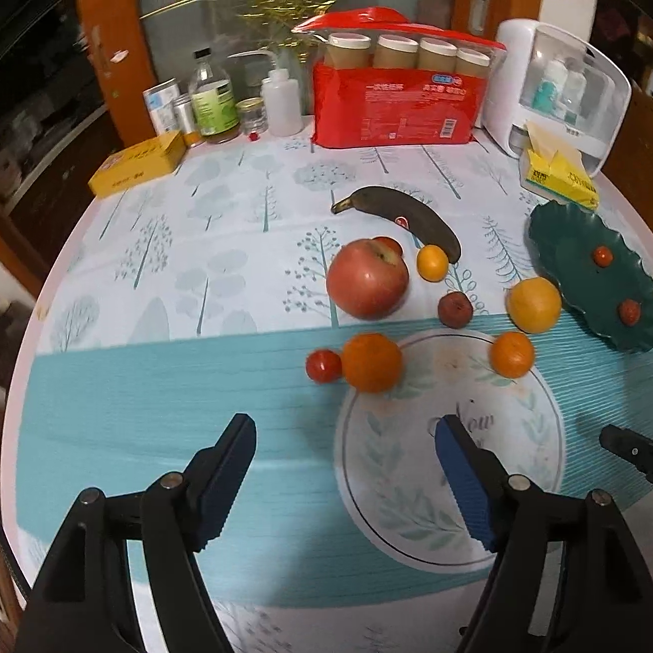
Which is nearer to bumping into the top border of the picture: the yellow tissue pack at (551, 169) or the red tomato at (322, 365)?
the yellow tissue pack
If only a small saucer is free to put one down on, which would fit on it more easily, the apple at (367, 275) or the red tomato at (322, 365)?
the red tomato
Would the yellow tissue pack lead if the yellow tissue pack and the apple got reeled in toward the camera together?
no
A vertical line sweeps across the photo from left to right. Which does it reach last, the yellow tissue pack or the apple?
the yellow tissue pack
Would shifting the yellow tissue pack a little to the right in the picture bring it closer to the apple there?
no
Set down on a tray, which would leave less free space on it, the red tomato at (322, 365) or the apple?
the apple
